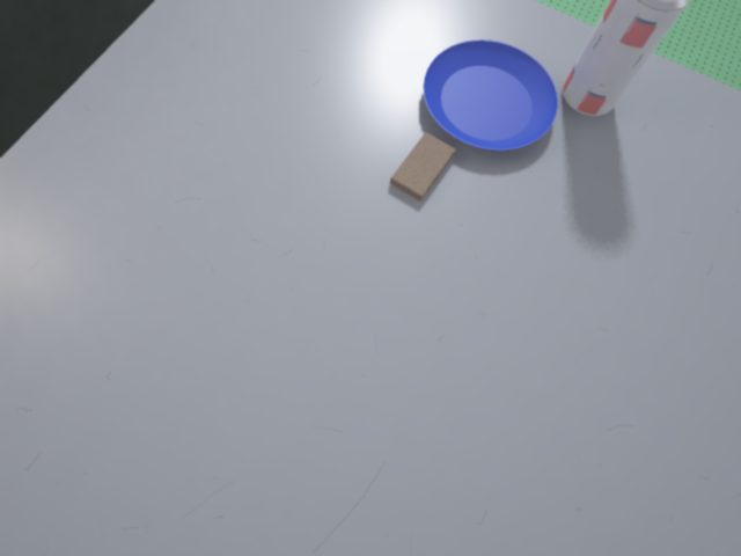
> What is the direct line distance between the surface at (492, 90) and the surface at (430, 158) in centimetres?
about 11.0 cm
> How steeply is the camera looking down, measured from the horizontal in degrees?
about 68 deg
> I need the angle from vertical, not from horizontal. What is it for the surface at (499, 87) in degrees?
about 90 deg
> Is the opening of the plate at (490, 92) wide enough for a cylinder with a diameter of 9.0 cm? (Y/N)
Y
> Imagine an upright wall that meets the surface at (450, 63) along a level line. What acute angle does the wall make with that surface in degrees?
about 57 deg
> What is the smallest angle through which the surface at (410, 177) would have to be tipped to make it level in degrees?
about 0 deg
